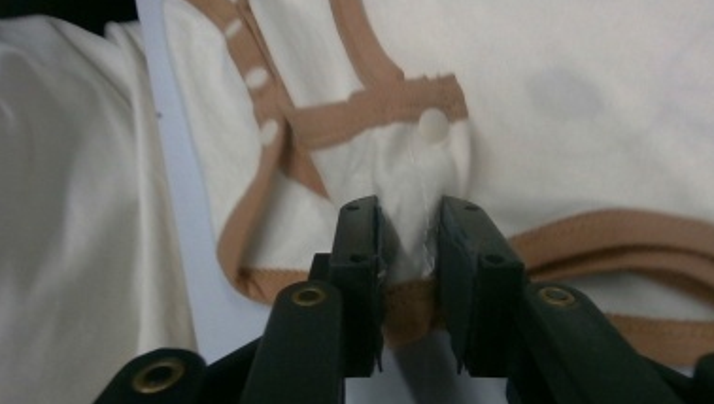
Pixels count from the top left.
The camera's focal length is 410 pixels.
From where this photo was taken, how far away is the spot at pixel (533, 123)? About 13.0 centimetres
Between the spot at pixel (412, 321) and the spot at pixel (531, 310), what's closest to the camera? The spot at pixel (531, 310)
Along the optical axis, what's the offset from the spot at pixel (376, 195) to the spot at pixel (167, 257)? About 6.4 centimetres
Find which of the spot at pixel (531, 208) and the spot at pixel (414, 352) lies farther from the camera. The spot at pixel (531, 208)
